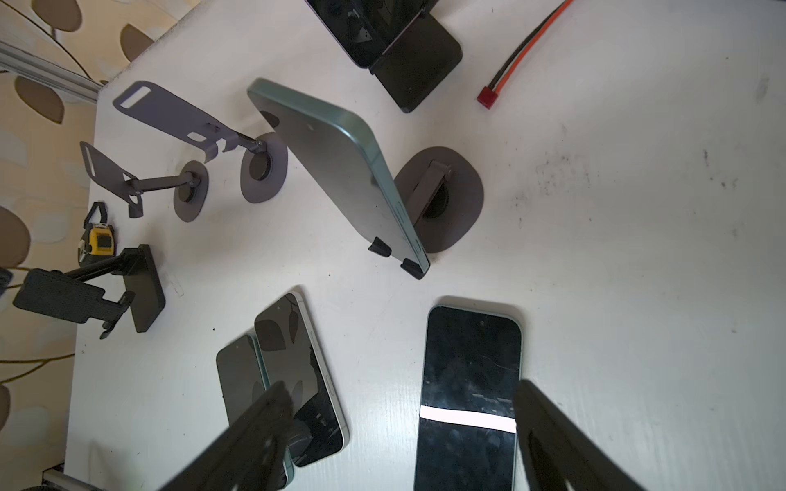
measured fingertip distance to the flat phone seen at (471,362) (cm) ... 13
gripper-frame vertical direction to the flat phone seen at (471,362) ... down
